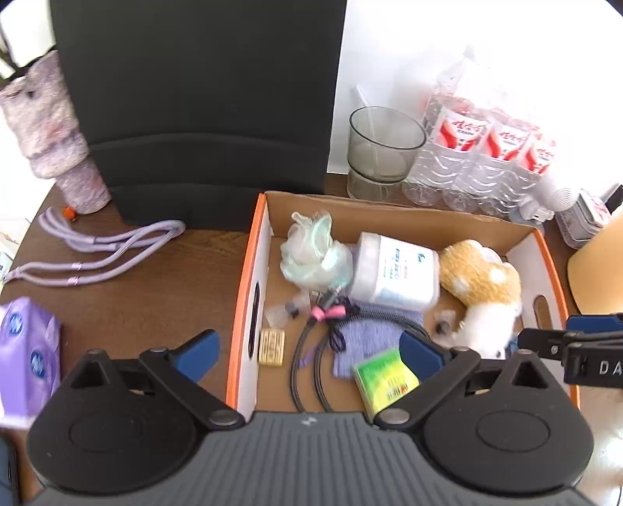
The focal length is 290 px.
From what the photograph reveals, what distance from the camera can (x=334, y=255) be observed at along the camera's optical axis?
0.26 m

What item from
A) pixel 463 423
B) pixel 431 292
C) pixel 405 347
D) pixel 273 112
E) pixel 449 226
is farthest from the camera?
pixel 449 226

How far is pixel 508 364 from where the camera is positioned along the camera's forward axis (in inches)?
2.93

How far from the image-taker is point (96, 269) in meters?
0.28

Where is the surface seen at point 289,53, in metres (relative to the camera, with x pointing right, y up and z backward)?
(-0.014, 0.138, -0.158)

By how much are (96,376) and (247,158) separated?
0.22 meters

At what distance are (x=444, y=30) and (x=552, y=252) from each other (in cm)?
36.9

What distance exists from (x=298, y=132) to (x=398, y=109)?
0.16 m

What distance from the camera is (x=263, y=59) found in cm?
16.3

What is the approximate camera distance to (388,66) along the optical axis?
0.836 feet

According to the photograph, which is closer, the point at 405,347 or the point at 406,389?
the point at 405,347

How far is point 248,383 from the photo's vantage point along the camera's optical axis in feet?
0.69

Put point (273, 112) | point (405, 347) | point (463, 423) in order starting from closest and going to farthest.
point (463, 423), point (405, 347), point (273, 112)

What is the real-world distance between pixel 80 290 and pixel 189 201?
182mm

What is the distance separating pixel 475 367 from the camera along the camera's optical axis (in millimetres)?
78

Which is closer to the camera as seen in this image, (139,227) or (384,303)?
(384,303)

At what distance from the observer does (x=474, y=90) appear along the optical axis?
0.22 metres

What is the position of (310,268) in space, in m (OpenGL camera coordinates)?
(0.001, -0.007, -0.257)

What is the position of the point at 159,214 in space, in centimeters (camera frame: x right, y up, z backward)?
(-17.8, 5.5, -31.0)

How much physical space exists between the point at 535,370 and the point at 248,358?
0.20 metres

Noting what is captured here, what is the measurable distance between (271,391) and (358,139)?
256mm

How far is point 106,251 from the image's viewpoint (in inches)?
11.70
